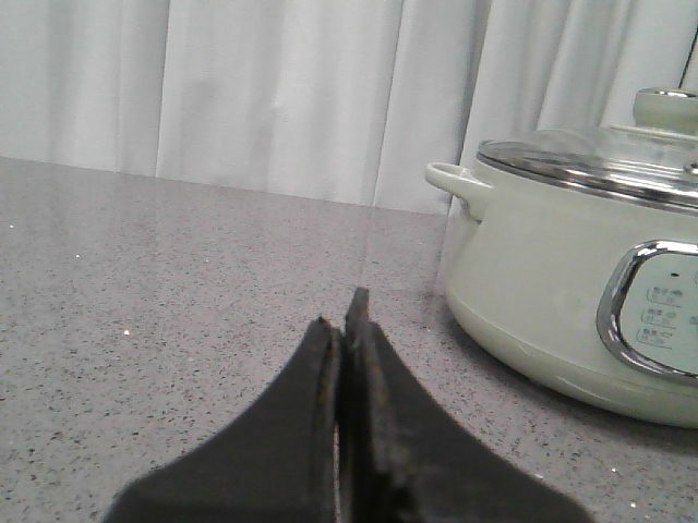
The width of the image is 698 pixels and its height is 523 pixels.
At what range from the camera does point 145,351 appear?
0.323 metres

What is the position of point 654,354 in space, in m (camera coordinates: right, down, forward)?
(0.157, 0.061, 0.279)

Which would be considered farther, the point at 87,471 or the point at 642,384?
the point at 642,384

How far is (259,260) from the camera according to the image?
503 mm

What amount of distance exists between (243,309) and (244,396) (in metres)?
0.110

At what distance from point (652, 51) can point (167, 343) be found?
0.730 meters

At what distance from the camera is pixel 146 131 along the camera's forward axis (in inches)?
29.66

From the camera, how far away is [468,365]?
1.177 ft

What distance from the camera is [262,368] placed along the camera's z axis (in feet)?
1.054

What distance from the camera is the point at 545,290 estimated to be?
1.014ft

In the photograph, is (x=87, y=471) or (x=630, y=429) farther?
(x=630, y=429)

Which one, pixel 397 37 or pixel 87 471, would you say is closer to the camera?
pixel 87 471

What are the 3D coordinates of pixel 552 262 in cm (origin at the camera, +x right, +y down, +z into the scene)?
(11.5, 1.4, 30.6)

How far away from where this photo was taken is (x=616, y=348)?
287 millimetres

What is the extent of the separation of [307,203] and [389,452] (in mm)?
696

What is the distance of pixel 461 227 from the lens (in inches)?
15.09

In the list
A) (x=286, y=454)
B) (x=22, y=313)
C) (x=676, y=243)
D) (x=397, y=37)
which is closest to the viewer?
(x=286, y=454)

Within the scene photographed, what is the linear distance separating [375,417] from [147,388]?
240mm

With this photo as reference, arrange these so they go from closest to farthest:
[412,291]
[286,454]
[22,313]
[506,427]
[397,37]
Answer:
[286,454]
[506,427]
[22,313]
[412,291]
[397,37]

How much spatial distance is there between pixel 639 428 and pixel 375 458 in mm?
304

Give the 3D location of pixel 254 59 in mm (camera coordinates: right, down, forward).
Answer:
(-129, -242, 729)

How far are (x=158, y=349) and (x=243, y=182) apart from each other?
0.482m

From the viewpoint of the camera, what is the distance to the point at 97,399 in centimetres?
27.3
